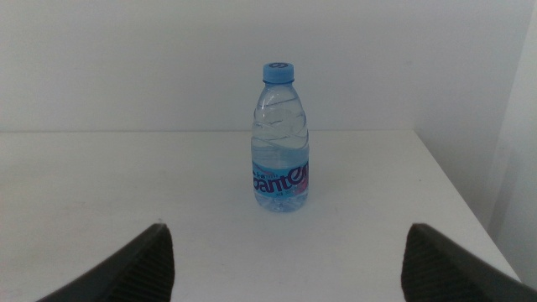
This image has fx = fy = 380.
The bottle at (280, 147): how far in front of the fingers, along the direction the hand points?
Around 28 cm forward.
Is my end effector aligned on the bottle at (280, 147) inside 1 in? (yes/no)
no
